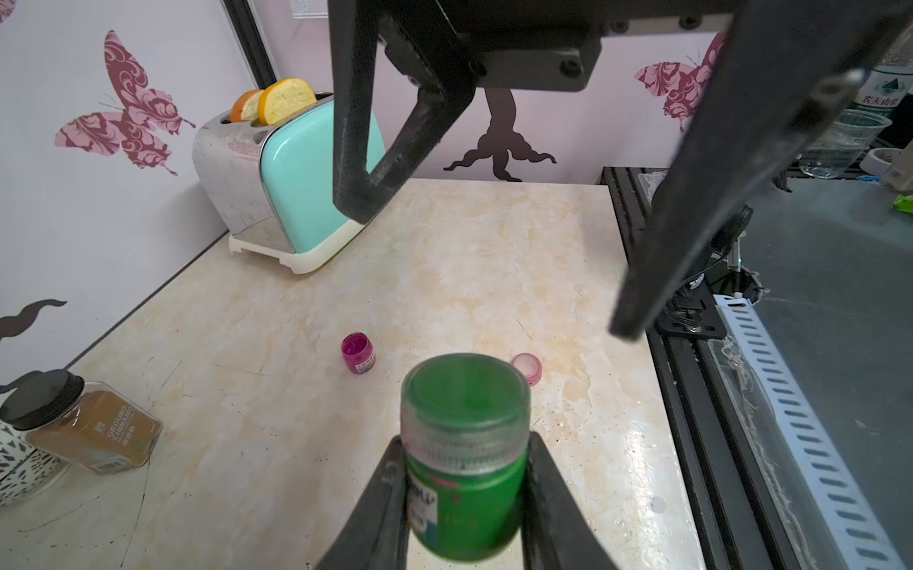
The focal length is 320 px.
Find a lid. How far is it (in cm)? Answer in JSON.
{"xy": [464, 395], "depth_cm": 7.8}
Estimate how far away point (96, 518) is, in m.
0.282
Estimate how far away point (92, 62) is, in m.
0.441
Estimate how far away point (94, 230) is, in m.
0.455
